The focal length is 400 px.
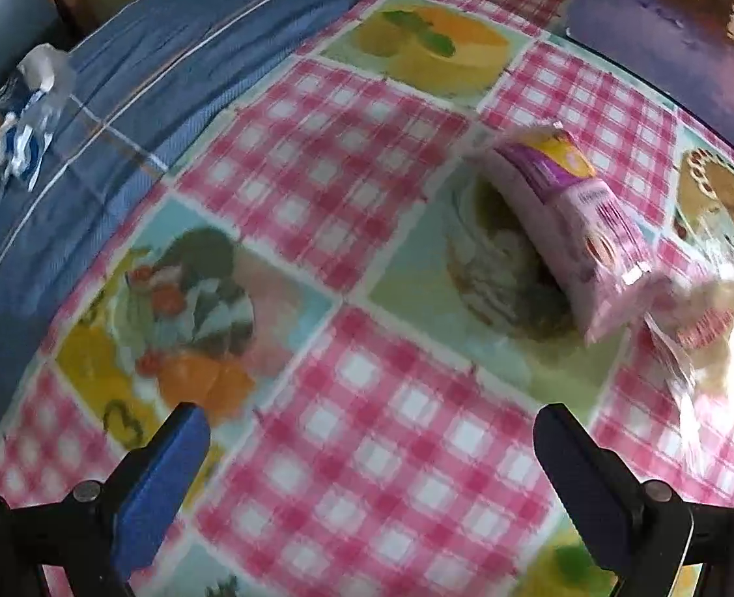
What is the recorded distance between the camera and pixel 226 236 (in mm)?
189

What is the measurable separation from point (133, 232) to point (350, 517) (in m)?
0.182

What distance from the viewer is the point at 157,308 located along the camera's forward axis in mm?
178

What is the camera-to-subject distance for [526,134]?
6.56 inches

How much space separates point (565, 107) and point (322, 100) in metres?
0.153

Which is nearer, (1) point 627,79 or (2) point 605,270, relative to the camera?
(2) point 605,270

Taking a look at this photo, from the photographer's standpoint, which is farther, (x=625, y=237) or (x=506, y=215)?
(x=506, y=215)

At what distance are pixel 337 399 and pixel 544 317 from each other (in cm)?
9.7

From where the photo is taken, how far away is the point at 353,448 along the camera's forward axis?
15.3cm

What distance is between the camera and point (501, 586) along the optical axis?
0.420 feet

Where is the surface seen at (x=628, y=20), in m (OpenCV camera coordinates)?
(0.194, -0.206, 0.195)

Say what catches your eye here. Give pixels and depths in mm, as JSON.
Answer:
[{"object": "pink packet", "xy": [572, 225], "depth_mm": 144}]

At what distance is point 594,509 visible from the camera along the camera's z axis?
0.232 feet

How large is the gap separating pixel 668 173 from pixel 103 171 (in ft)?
1.202

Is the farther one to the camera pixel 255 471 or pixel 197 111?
pixel 197 111

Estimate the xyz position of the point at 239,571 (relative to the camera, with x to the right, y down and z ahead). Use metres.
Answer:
(-0.054, 0.117, 0.135)

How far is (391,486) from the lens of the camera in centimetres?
14.7

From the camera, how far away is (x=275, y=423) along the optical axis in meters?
0.158
